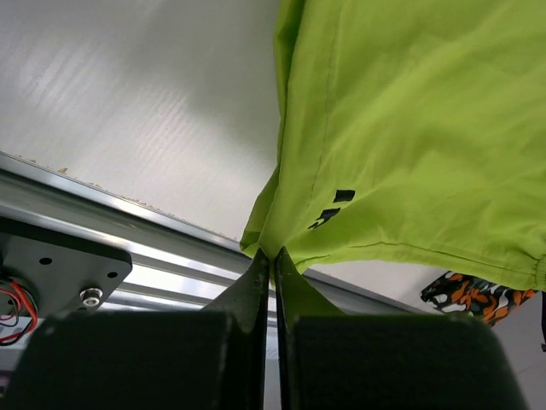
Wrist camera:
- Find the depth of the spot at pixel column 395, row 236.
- 28.8 cm
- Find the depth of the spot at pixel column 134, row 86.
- 15.4 cm
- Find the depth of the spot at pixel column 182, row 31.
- 14.6 cm
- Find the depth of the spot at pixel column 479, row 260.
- 35.4 cm
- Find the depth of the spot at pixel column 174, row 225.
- 23.2 cm
